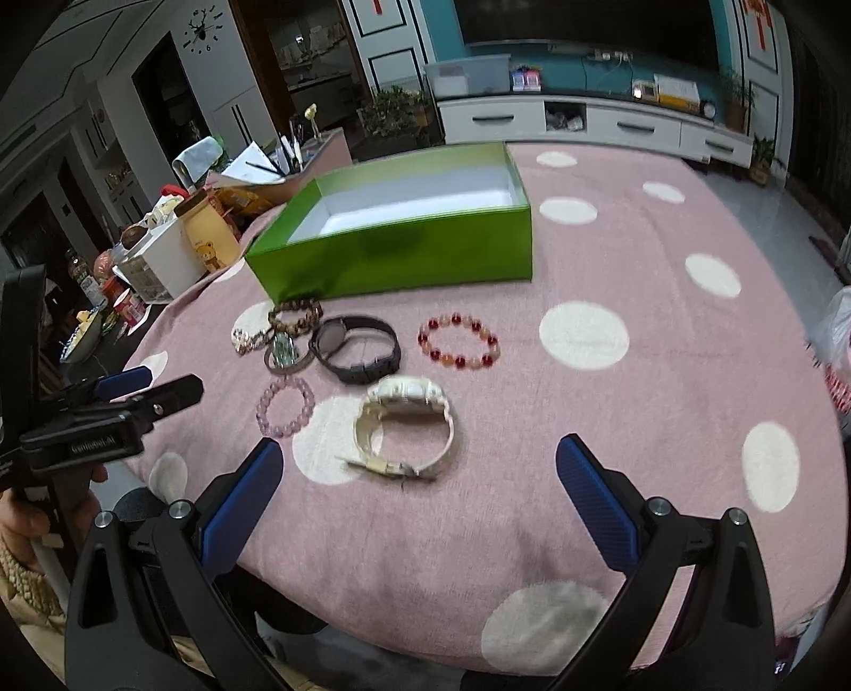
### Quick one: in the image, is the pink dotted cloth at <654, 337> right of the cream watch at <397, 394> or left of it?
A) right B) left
A)

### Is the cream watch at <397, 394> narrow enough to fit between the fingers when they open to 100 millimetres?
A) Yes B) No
A)

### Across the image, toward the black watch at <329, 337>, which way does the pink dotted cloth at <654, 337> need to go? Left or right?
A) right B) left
B)

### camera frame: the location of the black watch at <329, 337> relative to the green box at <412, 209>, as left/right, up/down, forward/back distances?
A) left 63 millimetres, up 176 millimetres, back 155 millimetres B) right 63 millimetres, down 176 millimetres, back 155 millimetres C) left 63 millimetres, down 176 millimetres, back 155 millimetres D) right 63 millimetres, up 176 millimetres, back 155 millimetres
C)

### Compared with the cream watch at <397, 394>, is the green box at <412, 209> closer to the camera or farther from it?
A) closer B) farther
B)

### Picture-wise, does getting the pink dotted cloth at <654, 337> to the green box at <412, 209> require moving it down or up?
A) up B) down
A)

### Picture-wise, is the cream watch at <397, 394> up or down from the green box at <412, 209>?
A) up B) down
B)

